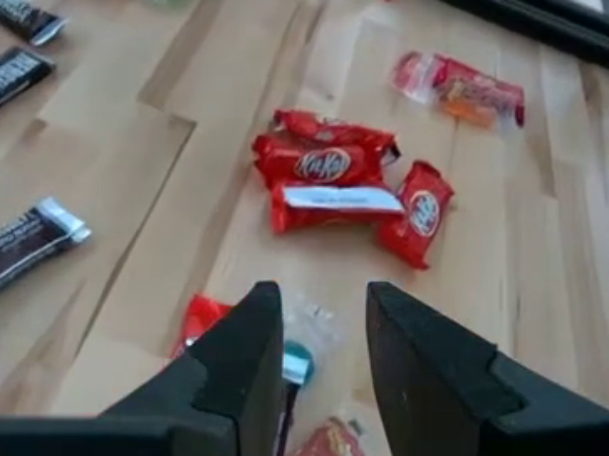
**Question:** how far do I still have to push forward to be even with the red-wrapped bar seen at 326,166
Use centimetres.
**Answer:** Approximately 22.2 cm.

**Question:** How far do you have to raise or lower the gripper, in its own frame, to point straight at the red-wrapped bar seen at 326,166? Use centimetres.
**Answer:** 3.3 cm down.

